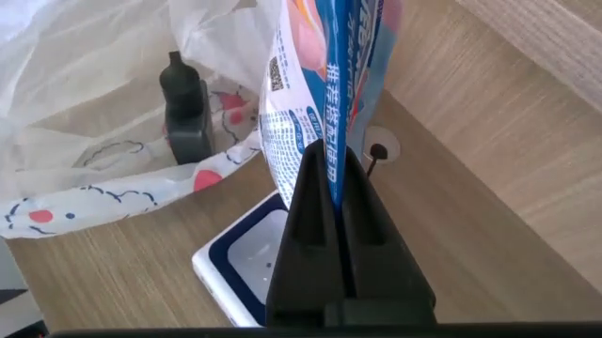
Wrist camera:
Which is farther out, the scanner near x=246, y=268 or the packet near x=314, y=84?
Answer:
scanner
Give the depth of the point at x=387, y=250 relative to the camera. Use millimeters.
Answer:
77
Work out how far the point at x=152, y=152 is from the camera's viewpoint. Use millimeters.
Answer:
353
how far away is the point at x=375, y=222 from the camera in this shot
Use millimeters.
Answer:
84
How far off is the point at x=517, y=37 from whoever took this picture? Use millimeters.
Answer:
159
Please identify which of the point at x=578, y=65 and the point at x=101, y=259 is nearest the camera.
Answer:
point at x=578, y=65
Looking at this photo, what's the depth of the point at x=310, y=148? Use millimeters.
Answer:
109
